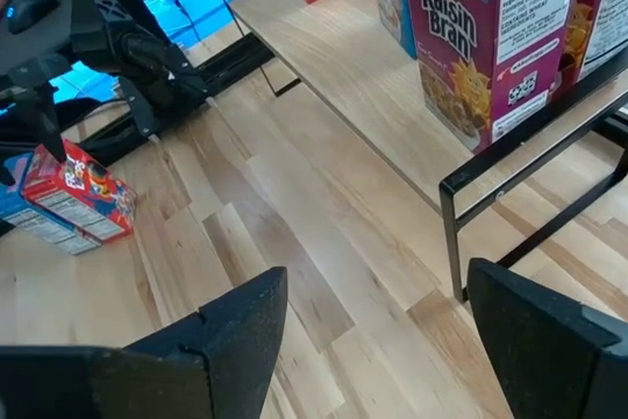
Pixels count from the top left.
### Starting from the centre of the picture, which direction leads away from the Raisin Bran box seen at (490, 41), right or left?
left

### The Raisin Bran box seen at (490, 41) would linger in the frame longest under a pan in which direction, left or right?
right

